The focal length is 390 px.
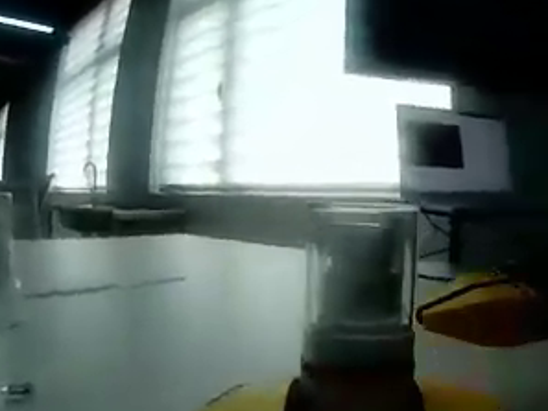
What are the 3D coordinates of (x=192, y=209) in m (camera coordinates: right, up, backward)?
(-0.427, -0.017, -2.033)

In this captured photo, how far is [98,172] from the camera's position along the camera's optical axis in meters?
2.918

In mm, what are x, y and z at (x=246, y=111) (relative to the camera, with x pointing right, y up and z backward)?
(-138, 446, -1836)

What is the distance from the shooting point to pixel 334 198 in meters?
1.473

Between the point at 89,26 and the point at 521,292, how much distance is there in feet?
14.039

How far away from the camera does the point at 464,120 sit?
93.4 cm

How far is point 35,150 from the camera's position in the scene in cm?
405.5

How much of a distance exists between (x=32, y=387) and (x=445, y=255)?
1.108 metres

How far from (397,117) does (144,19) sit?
238.7 cm

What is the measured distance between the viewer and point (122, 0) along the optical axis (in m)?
2.949

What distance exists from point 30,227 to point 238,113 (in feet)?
3.747

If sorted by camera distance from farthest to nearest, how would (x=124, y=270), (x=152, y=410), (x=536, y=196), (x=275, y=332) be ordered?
1. (x=536, y=196)
2. (x=124, y=270)
3. (x=275, y=332)
4. (x=152, y=410)

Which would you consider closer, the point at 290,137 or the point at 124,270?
the point at 124,270

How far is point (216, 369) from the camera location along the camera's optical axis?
270 mm

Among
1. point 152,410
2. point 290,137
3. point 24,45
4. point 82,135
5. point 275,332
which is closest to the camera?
point 152,410

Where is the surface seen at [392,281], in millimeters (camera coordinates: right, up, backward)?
(30, -20, -97)

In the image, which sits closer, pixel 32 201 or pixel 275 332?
pixel 275 332

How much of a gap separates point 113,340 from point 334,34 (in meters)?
1.507

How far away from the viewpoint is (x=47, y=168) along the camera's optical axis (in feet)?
12.406

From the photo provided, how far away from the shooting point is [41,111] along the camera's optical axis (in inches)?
160.84

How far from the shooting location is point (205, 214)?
1.964 m

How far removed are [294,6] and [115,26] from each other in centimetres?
207.3

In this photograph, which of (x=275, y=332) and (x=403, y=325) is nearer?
(x=403, y=325)
